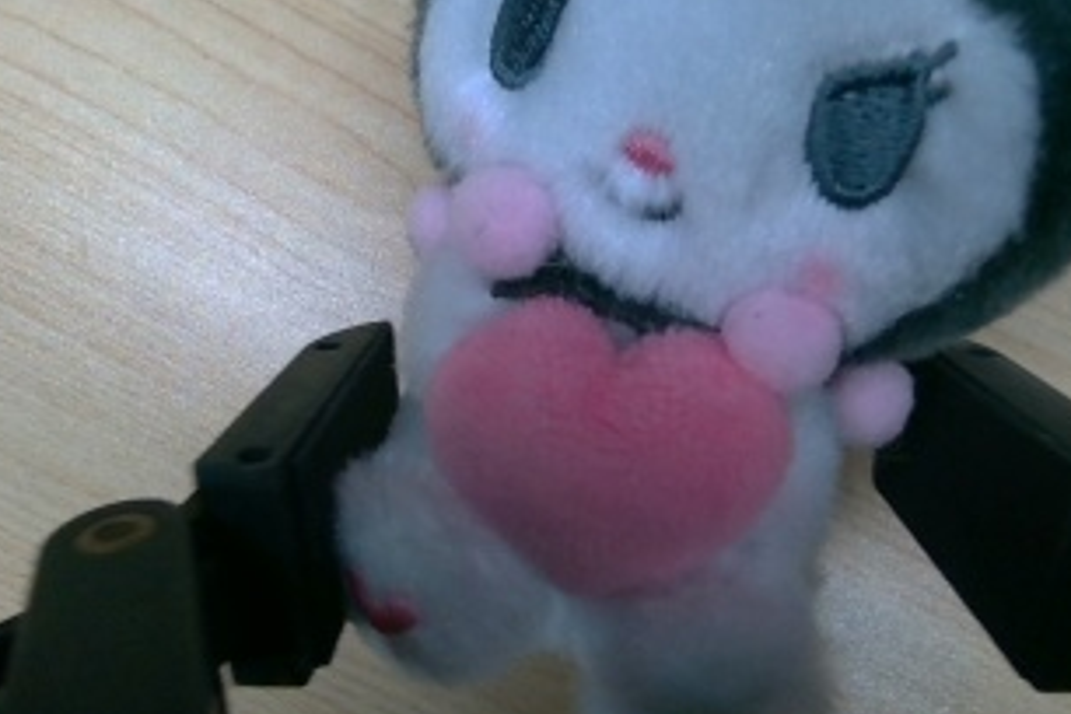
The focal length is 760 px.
For the small plush doll versus the pink heart in the camera frame, the vertical direction is up.
From the camera's view, relative to the pink heart, the small plush doll is on the right.
